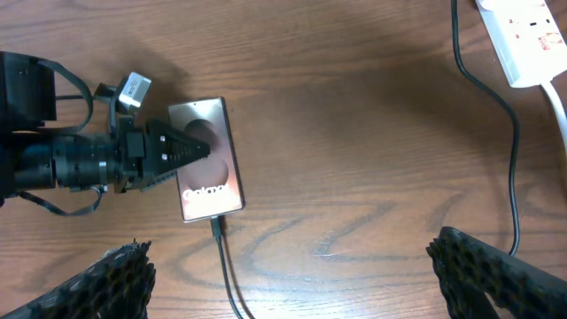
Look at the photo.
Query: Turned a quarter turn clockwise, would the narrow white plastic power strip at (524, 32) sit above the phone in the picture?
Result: No.
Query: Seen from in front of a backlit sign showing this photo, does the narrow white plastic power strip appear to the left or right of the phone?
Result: Right.
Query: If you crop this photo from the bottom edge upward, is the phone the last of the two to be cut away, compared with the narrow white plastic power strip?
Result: No.
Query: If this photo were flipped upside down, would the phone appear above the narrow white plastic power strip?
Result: Yes.
